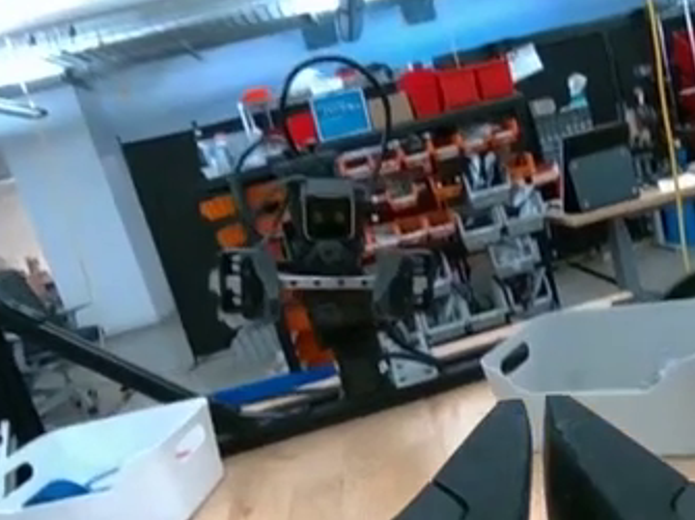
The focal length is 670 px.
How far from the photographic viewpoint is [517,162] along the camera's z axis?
7.749ft

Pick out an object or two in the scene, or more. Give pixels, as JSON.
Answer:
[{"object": "tray", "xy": [92, 479]}]

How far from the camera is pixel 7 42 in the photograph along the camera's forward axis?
4.82 meters

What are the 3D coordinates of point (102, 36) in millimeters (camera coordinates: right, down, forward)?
(-1541, -1437, 4791)

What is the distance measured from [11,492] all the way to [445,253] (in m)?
1.84

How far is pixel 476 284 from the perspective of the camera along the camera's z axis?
240.1 centimetres

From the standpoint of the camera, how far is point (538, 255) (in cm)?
233.6

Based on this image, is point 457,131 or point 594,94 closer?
point 457,131

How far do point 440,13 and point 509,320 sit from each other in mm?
3160

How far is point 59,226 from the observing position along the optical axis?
5120mm

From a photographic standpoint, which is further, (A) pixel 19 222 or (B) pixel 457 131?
(A) pixel 19 222

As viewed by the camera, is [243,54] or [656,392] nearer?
[656,392]

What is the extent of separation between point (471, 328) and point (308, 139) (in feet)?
2.83

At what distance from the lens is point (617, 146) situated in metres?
2.21

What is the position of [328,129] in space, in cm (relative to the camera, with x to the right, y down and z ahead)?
(-5.0, -43.8, 235.7)

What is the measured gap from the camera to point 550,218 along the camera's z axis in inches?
89.56

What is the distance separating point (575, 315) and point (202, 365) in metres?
3.96

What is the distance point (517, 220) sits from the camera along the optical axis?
227.6cm
